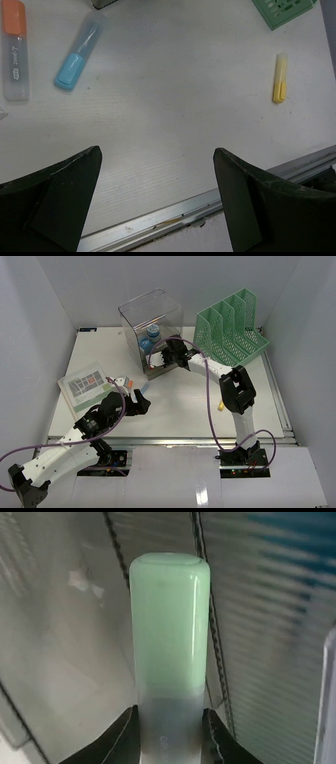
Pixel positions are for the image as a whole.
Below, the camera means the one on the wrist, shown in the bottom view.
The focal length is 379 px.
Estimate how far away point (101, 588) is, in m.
0.231
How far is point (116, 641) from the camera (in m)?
0.258
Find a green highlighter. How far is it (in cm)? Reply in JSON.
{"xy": [168, 618], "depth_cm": 11.0}
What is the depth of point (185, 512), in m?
0.136
